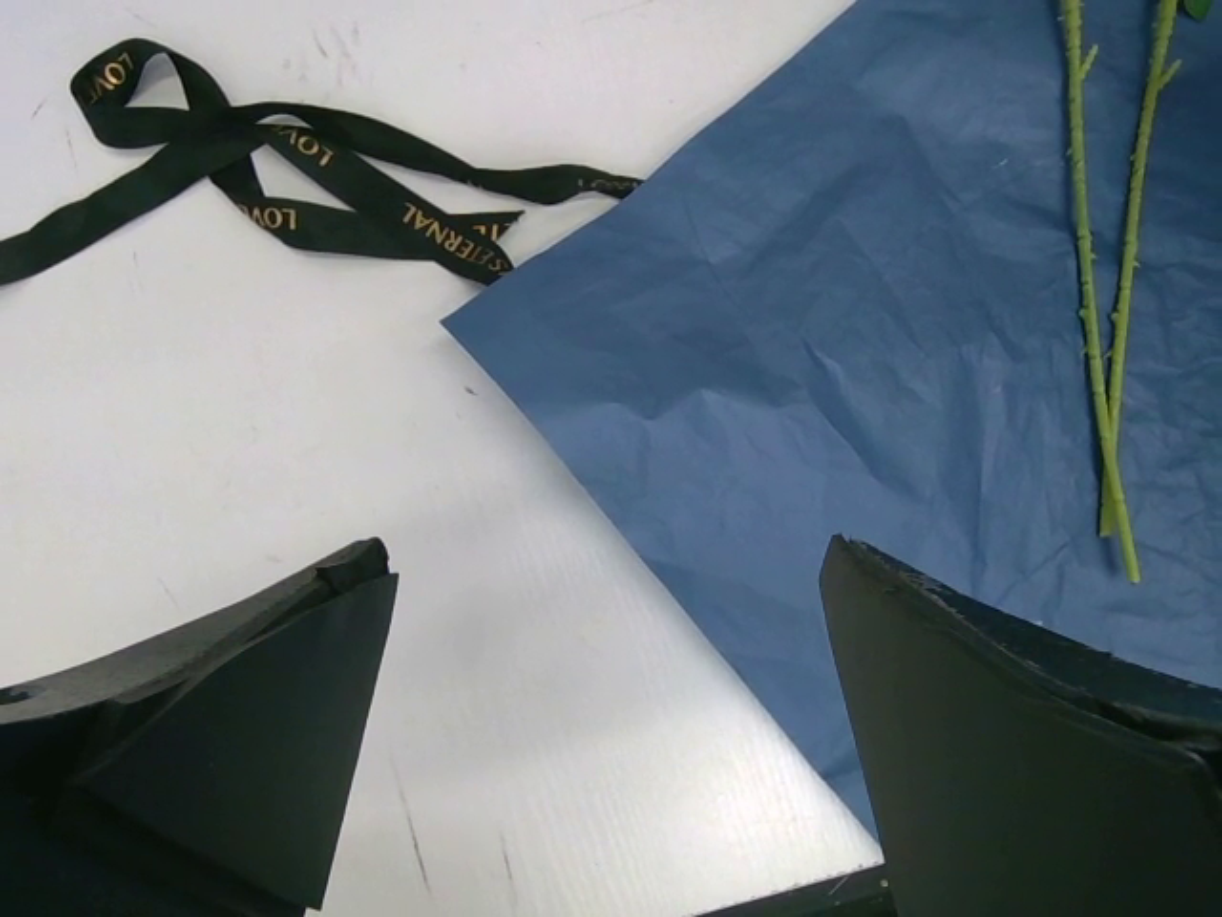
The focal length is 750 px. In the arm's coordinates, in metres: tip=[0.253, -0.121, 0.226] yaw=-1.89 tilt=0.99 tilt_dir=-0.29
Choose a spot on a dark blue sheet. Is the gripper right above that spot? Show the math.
Dark blue sheet: pixel (816, 335)
Spot straight below the gripper: (637, 553)
Error right in the image ≈ 0.088 m
Error up in the image ≈ 0.105 m
Image right, in the arm's axes = (cos(yaw), sin(yaw)) = (cos(-1.89), sin(-1.89)) = (-0.314, -0.949)
Image up, in the arm's axes = (-sin(yaw), cos(yaw)) = (0.949, -0.314)
Move = error right × image right + error up × image up = 0.088 × (-0.314, -0.949) + 0.105 × (0.949, -0.314) = (0.072, -0.116) m
Goal = tip + move = (0.253, -0.121) + (0.072, -0.116) = (0.325, -0.237) m
Distance to move = √(0.072² + (-0.116)²) = 0.137 m
Lined up (within 0.02 m)? 0.137 ≥ 0.02, so no
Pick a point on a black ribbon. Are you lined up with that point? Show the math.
Black ribbon: pixel (205, 138)
Spot straight below the gripper: (637, 553)
Error right in the image ≈ -0.224 m
Error up in the image ≈ 0.215 m
Image right, in the arm's axes = (cos(yaw), sin(yaw)) = (cos(-1.89), sin(-1.89)) = (-0.314, -0.949)
Image up, in the arm's axes = (-sin(yaw), cos(yaw)) = (0.949, -0.314)
Move = error right × image right + error up × image up = -0.224 × (-0.314, -0.949) + 0.215 × (0.949, -0.314) = (0.274, 0.145) m
Goal = tip + move = (0.253, -0.121) + (0.274, 0.145) = (0.527, 0.024) m
Distance to move = √(0.274² + 0.145²) = 0.310 m
Lined up (within 0.02 m)? 0.310 ≥ 0.02, so no
